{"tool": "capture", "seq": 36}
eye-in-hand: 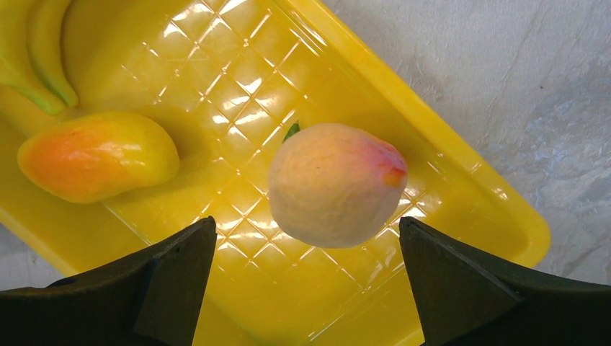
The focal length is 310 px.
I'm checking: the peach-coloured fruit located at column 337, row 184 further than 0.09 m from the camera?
yes
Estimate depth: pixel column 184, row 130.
0.241 m
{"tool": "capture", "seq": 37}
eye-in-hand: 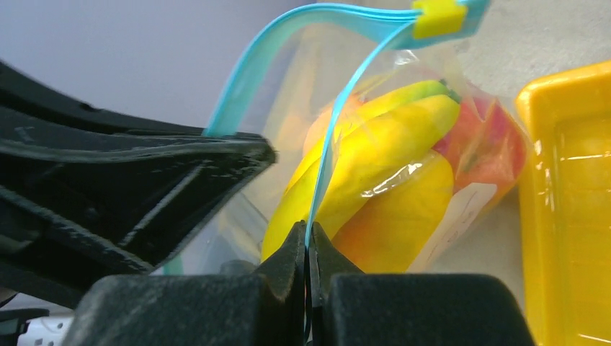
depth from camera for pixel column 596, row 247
0.234 m
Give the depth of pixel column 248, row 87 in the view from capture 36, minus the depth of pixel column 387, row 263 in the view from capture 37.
0.065 m
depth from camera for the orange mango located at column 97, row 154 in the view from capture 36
0.200 m
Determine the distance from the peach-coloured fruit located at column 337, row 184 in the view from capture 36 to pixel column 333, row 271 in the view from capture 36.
0.122 m
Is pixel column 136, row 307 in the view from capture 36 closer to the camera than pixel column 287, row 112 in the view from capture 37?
yes
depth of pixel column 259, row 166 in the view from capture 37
0.153 m
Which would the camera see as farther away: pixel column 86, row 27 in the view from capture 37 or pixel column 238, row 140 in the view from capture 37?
pixel column 86, row 27 in the view from capture 37
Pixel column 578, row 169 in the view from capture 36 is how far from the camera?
0.205 m
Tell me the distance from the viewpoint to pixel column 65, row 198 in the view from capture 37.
0.114 m
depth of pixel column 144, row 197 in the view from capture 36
0.262 m
